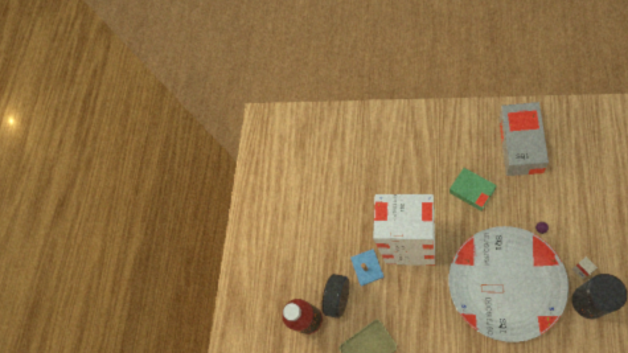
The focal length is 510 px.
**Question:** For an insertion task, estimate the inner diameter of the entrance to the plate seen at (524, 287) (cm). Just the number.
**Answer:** 22.4

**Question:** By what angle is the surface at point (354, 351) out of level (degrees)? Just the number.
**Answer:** 0

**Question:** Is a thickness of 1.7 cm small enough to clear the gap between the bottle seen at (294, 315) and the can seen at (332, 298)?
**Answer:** No.

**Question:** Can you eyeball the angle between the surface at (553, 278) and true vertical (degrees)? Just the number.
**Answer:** 65

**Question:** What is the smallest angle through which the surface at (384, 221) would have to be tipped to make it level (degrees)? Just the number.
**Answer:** 0

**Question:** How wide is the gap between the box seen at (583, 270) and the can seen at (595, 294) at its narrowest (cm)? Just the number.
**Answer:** 1.1

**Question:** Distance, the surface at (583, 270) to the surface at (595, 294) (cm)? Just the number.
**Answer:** 9.2

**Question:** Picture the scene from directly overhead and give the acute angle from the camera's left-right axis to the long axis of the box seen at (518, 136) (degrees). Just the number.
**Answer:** 89

